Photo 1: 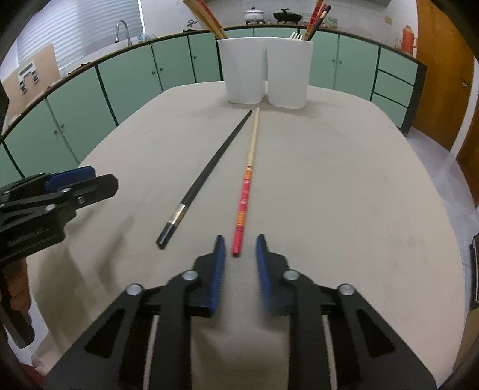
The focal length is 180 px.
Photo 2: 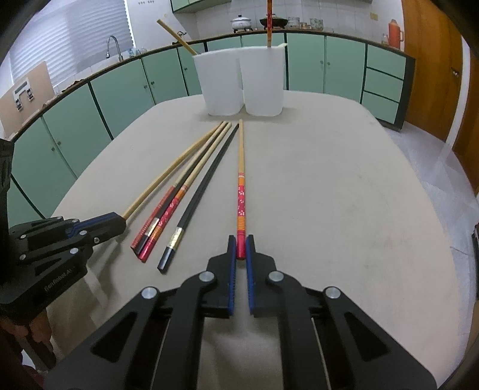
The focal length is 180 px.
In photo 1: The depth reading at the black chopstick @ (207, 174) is 180 millimeters.
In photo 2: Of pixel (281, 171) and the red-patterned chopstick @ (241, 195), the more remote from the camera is pixel (281, 171).
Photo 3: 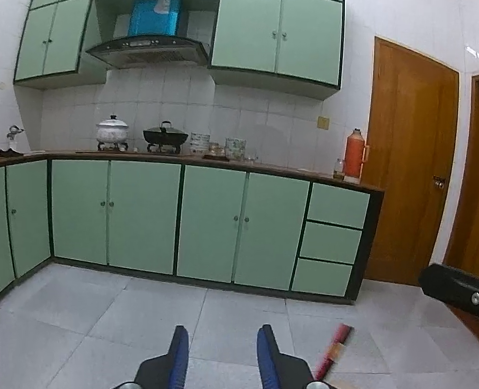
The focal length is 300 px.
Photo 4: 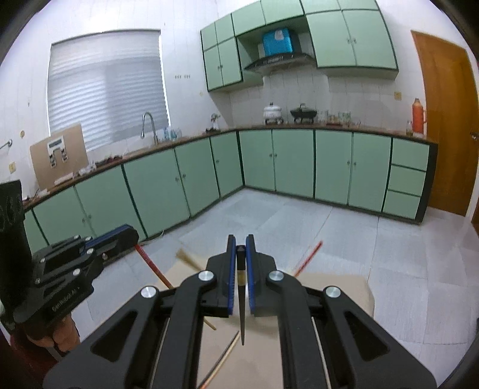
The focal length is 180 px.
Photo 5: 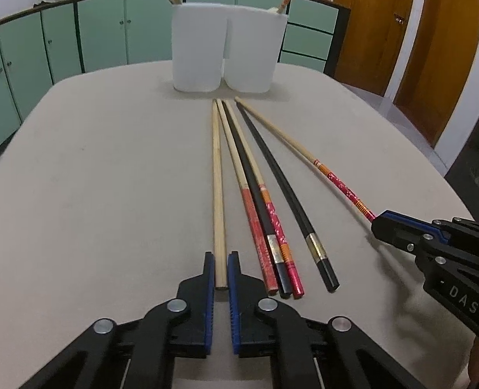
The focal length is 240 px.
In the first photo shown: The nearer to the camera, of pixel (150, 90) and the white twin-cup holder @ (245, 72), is the white twin-cup holder @ (245, 72).
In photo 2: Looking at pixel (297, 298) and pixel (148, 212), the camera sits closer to pixel (297, 298).
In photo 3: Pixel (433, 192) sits 2202 millimeters from the camera.
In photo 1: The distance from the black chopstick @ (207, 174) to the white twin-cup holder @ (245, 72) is 198 millimeters.
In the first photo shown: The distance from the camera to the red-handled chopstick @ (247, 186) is 164 millimeters.
